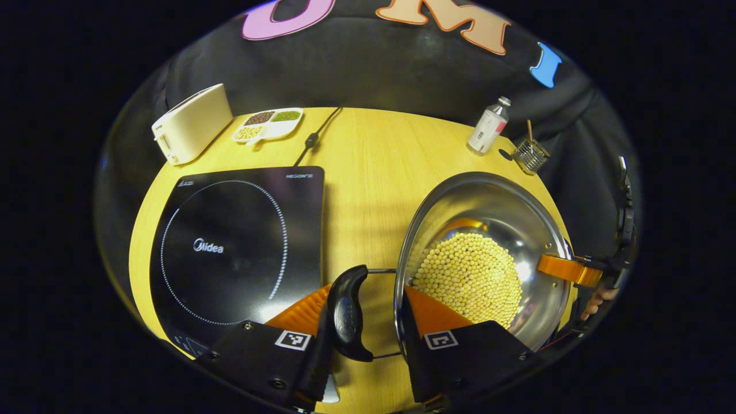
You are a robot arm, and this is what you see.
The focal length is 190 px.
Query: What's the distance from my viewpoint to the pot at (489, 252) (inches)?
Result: Its depth is about 7.7 inches.
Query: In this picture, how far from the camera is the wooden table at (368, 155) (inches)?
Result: 12.8 inches, roughly.
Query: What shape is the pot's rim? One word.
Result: Round
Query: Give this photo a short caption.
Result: Gripper at a tabletop kitchen setup
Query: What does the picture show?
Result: A gripper with orange-tipped fingers reaches over a wooden table holding a black cooktop, a metal pot of yellowish beans and a few small items near the back.
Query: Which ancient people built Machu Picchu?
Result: The Inca built Machu Picchu in the 15th century.
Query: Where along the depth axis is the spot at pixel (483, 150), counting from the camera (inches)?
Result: The camera is 14.5 inches from the spot at pixel (483, 150).
